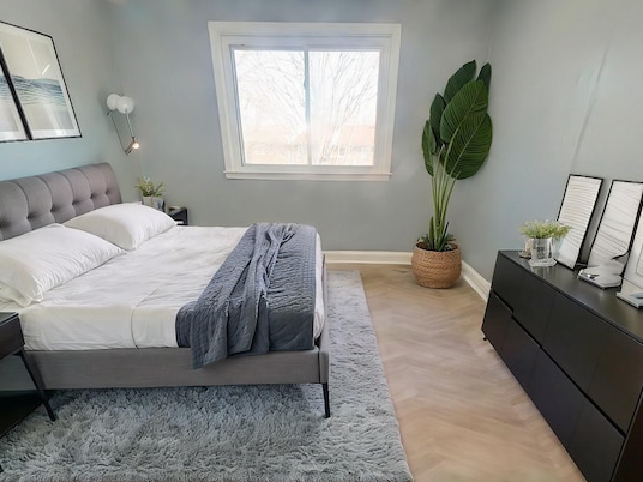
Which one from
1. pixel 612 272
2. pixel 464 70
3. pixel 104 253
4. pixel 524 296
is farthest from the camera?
pixel 464 70

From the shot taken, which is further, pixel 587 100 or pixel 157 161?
pixel 157 161

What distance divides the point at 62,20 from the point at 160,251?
189 centimetres

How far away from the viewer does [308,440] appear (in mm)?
1612

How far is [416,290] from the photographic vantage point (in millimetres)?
3194

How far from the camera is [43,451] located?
1.60 m

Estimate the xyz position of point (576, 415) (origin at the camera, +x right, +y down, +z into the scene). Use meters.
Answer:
(1.09, 0.74, 1.42)

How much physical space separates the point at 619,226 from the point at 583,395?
0.85 metres

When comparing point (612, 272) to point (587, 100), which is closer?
point (612, 272)

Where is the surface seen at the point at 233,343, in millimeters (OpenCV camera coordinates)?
(-408, 482, 1665)

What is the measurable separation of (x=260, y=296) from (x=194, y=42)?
8.98 ft

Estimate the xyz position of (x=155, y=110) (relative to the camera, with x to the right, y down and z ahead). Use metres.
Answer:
(-1.58, -1.24, 3.49)

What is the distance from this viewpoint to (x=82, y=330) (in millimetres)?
1696

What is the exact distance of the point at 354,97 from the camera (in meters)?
3.44

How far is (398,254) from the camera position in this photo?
3.78m

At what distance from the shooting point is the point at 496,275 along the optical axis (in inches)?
86.7

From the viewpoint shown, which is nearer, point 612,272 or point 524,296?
point 612,272

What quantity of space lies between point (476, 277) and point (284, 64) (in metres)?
2.70

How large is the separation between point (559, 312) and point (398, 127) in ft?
7.75

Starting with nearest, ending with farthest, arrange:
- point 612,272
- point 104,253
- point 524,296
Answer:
point 612,272 < point 524,296 < point 104,253

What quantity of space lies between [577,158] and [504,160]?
2.76ft

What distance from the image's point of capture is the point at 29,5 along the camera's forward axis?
246 centimetres

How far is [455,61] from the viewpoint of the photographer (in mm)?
3232
